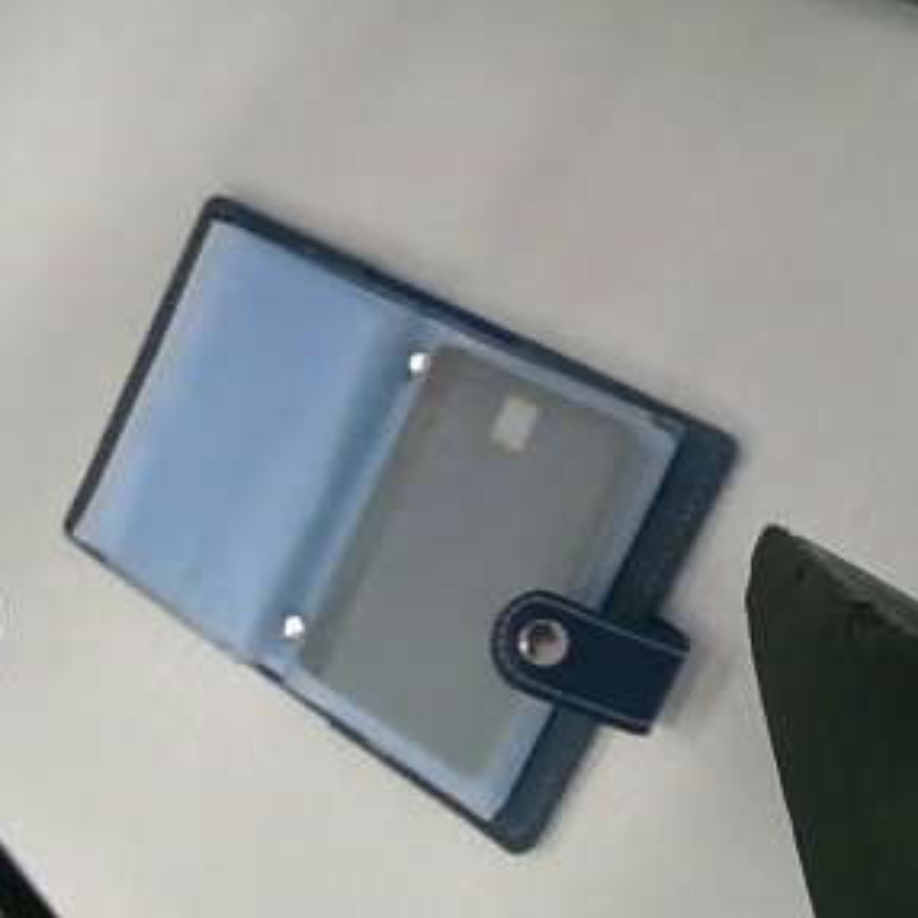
What width must the gripper clear to close on the card holder? No need to be exact. -> 10 cm
Looking at this photo, what's the depth of the card holder? No need to be exact. -> 30 cm
what is distance of the thin shiny grey credit card to the camera
No need to be exact. -> 29 cm
